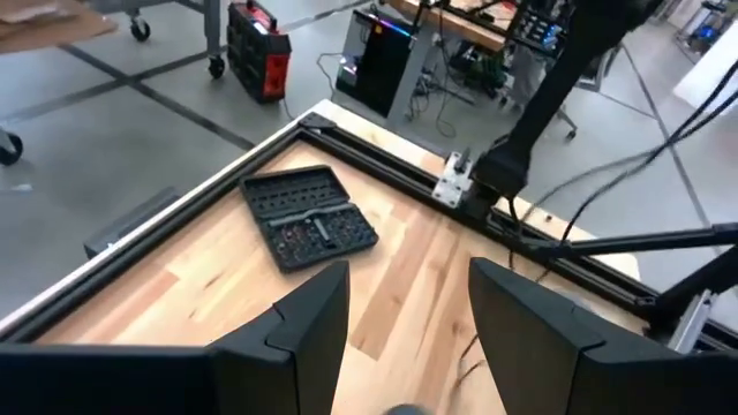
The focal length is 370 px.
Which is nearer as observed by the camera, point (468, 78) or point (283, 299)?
point (283, 299)

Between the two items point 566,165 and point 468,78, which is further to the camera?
point 468,78

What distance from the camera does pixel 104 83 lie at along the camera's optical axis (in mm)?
1953

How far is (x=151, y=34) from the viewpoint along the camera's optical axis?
8.089 ft

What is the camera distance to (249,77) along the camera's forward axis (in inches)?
88.09

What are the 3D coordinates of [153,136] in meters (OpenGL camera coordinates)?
(-1.042, 0.355, -1.777)

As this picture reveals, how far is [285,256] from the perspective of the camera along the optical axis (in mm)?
517

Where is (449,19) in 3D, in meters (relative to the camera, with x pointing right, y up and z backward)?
(0.388, 0.955, -1.852)

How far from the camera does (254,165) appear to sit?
0.64 m

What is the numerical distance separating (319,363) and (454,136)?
2.67m

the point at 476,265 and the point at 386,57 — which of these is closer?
the point at 476,265

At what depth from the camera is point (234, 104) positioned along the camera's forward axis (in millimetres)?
2158

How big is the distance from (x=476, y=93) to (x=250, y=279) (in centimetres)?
318.7

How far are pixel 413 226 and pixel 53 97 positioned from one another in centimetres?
203.1

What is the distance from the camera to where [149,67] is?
2.18 meters

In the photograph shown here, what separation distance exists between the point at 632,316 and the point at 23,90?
2491 millimetres

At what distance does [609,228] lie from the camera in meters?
2.31

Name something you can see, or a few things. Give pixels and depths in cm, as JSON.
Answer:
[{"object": "bit case", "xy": [308, 216], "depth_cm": 57.3}]
